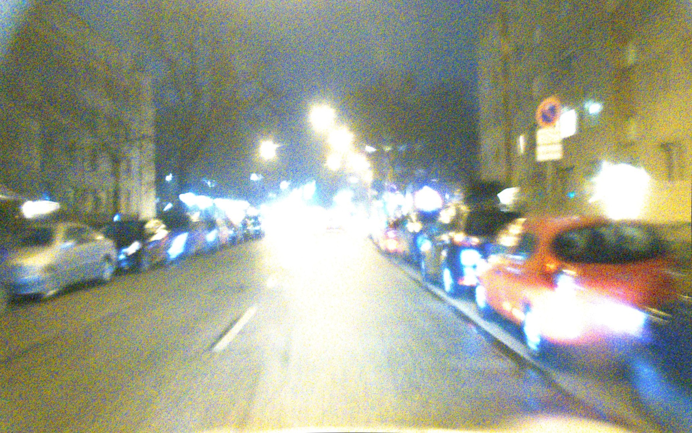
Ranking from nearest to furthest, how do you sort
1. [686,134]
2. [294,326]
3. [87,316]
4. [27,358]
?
1. [27,358]
2. [294,326]
3. [87,316]
4. [686,134]

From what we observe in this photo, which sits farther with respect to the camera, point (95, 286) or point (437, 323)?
point (95, 286)

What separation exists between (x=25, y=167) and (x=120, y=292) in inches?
1108

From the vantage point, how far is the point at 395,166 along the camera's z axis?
109ft

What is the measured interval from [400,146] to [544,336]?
27.4 meters

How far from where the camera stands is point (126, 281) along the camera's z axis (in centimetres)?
1418

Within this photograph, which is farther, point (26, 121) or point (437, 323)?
point (26, 121)

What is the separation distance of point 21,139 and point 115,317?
3176 centimetres

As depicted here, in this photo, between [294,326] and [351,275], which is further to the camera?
[351,275]

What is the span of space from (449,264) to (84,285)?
8.30 m

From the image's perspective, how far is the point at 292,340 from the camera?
23.9ft

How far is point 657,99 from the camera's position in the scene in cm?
1947

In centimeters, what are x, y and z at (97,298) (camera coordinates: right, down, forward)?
(-459, 148, 1053)

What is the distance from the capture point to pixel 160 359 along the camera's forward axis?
243 inches

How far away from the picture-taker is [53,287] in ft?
35.5

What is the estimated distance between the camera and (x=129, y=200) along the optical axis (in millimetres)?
53479

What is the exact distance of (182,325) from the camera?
793 centimetres

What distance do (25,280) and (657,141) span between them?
1881 cm

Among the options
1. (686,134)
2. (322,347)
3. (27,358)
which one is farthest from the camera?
(686,134)

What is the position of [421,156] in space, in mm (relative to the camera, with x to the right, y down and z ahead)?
(3967, -3053, 33039)

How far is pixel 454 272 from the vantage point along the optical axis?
10490mm

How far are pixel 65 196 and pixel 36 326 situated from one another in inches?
1402

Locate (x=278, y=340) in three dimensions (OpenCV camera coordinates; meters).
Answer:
(-0.91, 1.52, 7.28)
